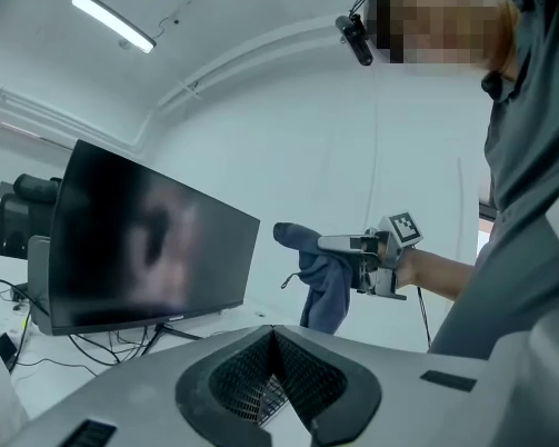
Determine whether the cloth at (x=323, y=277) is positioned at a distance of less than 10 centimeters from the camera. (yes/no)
No
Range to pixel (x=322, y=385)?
I'd estimate 5.5 centimeters.
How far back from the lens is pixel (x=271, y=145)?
Somewhere near 131.9 centimeters.
